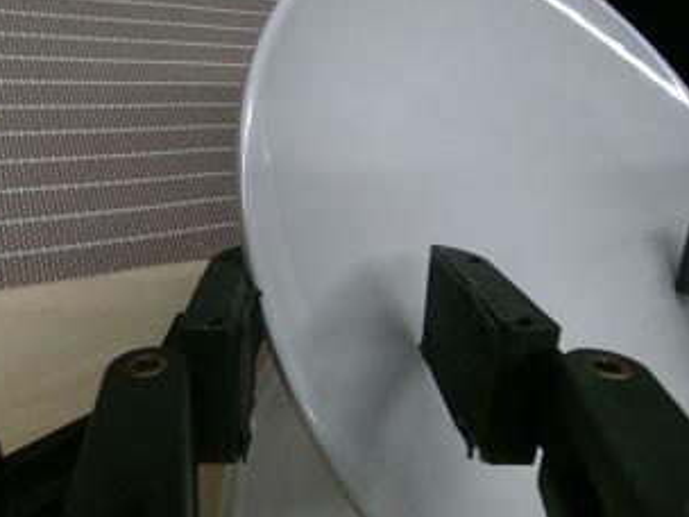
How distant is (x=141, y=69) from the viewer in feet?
0.72

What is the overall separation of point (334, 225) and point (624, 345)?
0.11 metres

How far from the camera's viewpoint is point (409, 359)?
0.10 metres

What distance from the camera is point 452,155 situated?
0.15 meters

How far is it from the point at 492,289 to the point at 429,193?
0.181 feet

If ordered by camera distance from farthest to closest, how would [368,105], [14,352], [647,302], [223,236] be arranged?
[223,236] → [647,302] → [14,352] → [368,105]

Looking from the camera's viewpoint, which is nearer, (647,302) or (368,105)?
(368,105)

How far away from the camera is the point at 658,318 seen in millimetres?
171

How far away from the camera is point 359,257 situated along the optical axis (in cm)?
10.6

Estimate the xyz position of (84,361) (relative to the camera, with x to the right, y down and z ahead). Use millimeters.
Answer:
(-88, 35, 159)

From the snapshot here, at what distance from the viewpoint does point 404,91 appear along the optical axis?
137 millimetres

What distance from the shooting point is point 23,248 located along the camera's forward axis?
0.16 metres

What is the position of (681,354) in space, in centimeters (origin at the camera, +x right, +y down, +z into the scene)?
(11.0, 3.2, 16.9)

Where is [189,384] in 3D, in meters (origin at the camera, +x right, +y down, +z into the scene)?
(-0.021, 0.017, 0.064)

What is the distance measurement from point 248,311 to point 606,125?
6.59 inches

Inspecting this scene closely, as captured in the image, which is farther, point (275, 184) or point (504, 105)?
point (504, 105)

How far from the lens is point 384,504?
0.275 ft

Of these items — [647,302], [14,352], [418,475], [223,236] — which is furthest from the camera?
[223,236]

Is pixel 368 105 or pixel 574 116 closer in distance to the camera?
pixel 368 105

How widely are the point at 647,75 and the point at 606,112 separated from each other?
2.2 cm

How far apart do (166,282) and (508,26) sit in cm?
15.3

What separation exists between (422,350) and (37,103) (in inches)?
7.18

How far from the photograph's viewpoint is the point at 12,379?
0.15 m
